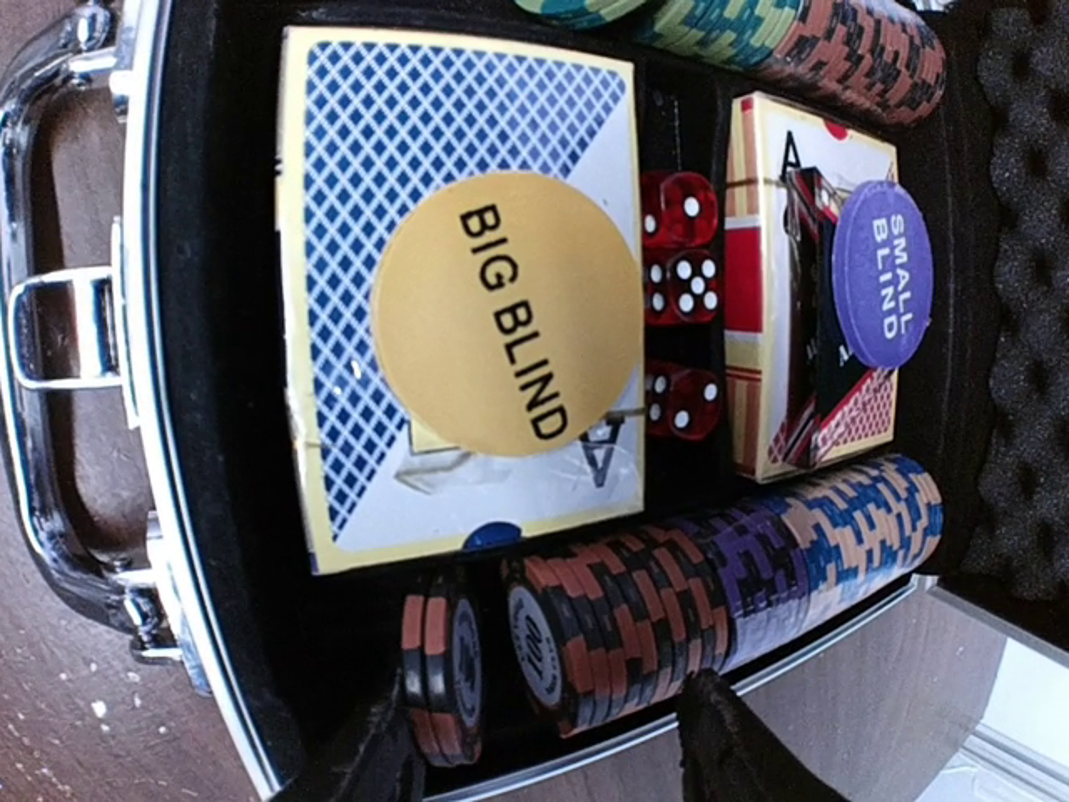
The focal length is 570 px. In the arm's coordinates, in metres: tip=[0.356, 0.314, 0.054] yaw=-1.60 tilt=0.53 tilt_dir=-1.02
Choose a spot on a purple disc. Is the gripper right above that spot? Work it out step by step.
Purple disc: at (881, 251)
Where the gripper would land: (550, 699)
Offset right in the picture ~ 0.086 m
Offset up in the picture ~ 0.084 m
Picture right, in the arm's axes = (cos(yaw), sin(yaw)) = (cos(-1.60), sin(-1.60)) = (-0.029, -1.000)
Picture up, in the arm's axes = (-sin(yaw), cos(yaw)) = (1.000, -0.029)
Move = offset right * picture right + offset up * picture up = 0.086 * (-0.029, -1.000) + 0.084 * (1.000, -0.029) = (0.082, -0.088) m
New position = tip + move = (0.356, 0.314) + (0.082, -0.088) = (0.438, 0.226) m
Distance to move = sqrt(0.082**2 + (-0.088)**2) = 0.120 m
Lined up (within 0.02 m)? 0.120 >= 0.02, so no
